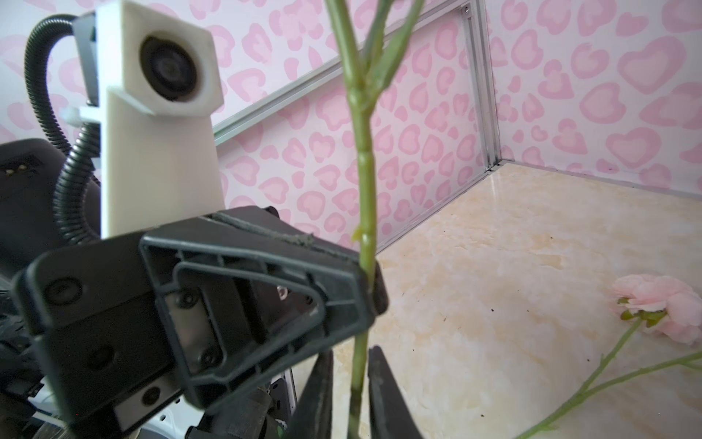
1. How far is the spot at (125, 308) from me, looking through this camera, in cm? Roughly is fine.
8 centimetres
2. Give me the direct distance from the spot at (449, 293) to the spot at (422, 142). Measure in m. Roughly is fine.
0.38 metres
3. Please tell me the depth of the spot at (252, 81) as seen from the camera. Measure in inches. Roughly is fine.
19 inches
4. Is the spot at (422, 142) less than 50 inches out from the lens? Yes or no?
yes
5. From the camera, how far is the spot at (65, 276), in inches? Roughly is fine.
3 inches
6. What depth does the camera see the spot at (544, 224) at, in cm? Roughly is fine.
48 centimetres
